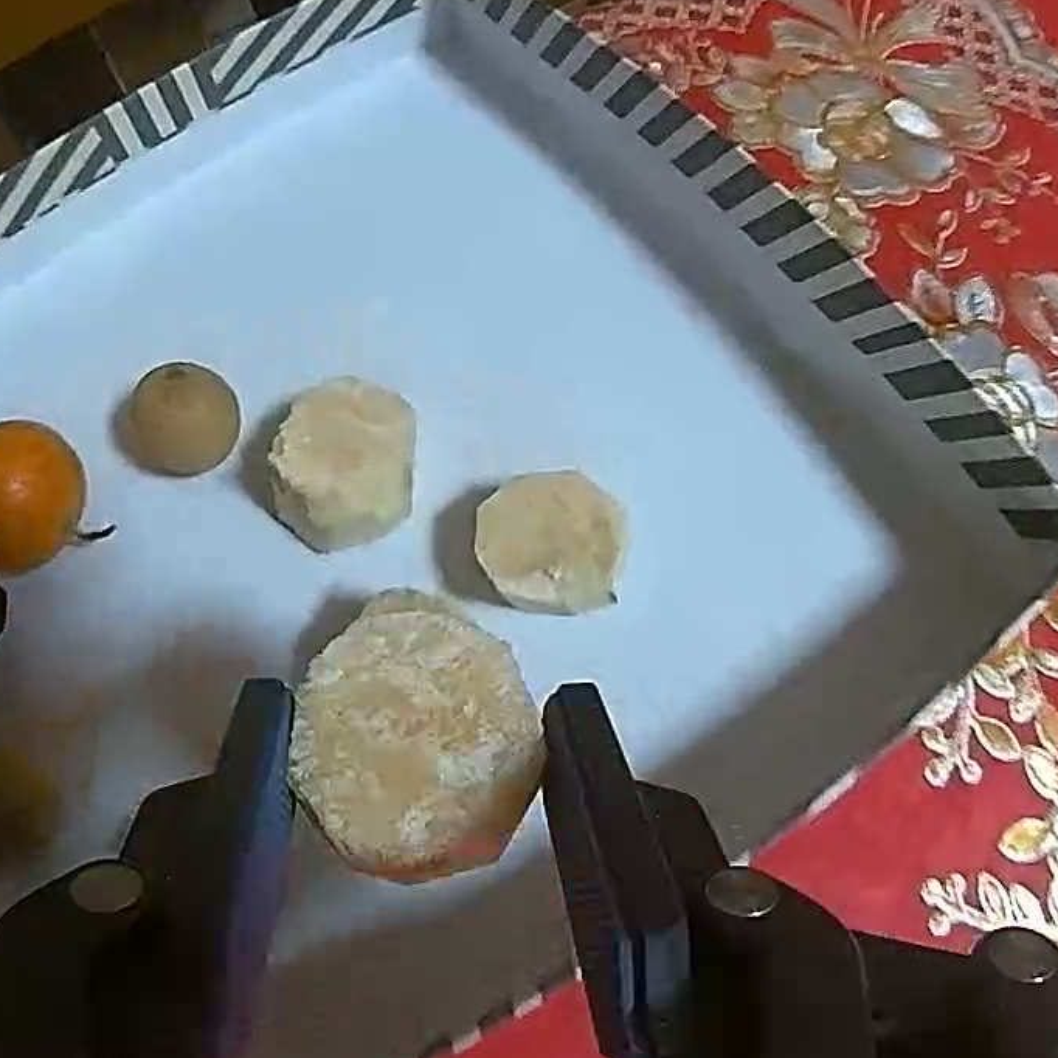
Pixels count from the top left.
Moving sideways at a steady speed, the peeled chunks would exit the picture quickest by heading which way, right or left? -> left
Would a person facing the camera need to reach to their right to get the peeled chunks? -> yes
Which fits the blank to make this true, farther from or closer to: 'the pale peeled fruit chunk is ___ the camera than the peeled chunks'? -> closer to
